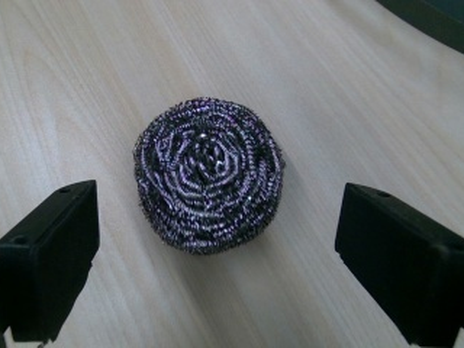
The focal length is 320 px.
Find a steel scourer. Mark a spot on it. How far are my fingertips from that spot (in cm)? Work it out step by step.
Where the fingertips would meet: at (211, 192), depth ≈ 11.2 cm
Steel scourer: at (209, 173), depth ≈ 11.3 cm
Ahead = object depth - fingertip depth = 11.3 - 11.2 = 0.1 cm
Right of the fingertips ≈ -0.1 cm
Down from the fingertips ≈ -0.7 cm
Distance = sqrt(ahead^2 + right^2 + down^2) = sqrt(0.1^2 + (-0.1)^2 + (-0.7)^2) = 0.7 cm
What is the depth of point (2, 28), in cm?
17.2
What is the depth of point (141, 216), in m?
0.150
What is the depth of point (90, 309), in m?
0.144
